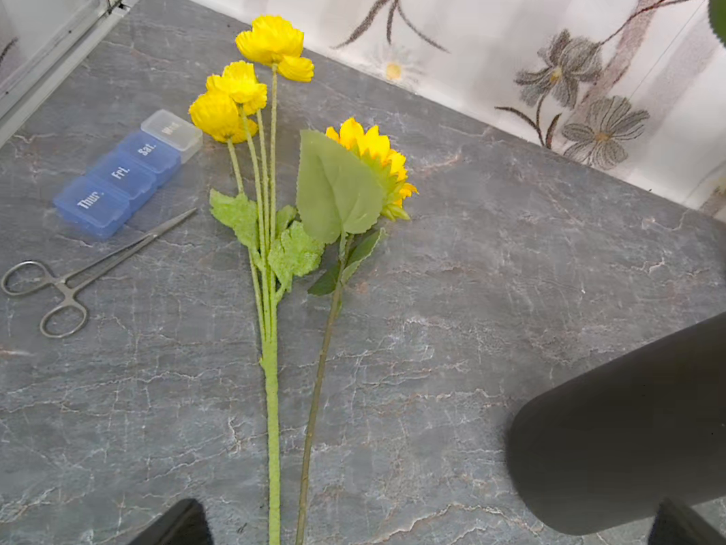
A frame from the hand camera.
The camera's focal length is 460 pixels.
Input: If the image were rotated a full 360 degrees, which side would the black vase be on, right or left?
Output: Right.
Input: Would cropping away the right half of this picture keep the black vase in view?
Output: No.
